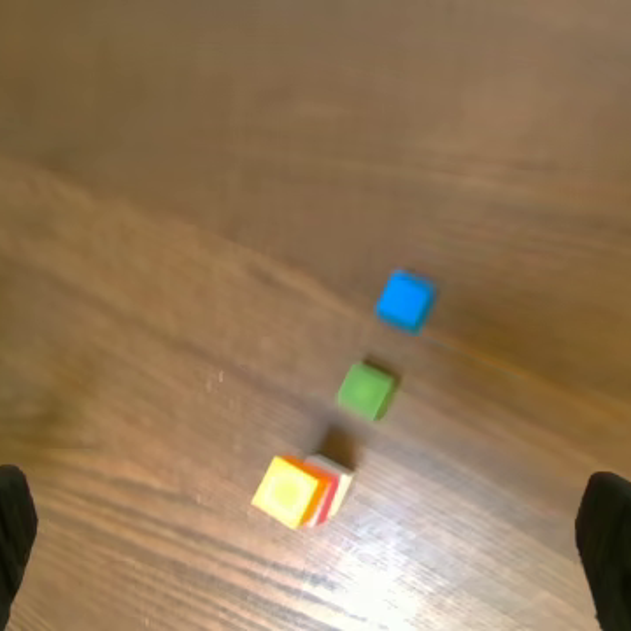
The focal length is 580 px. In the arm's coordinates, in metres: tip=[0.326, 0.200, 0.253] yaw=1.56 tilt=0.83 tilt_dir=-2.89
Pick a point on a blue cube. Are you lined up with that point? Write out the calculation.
Blue cube: pixel (404, 300)
Where the gripper would land if lowered vertically: (422, 498)
Error right in the picture ≈ -0.006 m
Error up in the picture ≈ 0.116 m
Picture right, in the arm's axes = (cos(yaw), sin(yaw)) = (cos(1.56), sin(1.56)) = (0.011, 1.000)
Picture up, in the arm's axes = (-sin(yaw), cos(yaw)) = (-1.000, 0.011)
Move = error right × picture right + error up × picture up = -0.006 × (0.011, 1.000) + 0.116 × (-1.000, 0.011) = (-0.116, -0.005) m
Goal = tip + move = (0.326, 0.200) + (-0.116, -0.005) = (0.210, 0.195) m
Length of the move = √((-0.116)² + (-0.005)²) = 0.116 m
Lined up (within 0.02 m)? 0.116 ≥ 0.02, so no
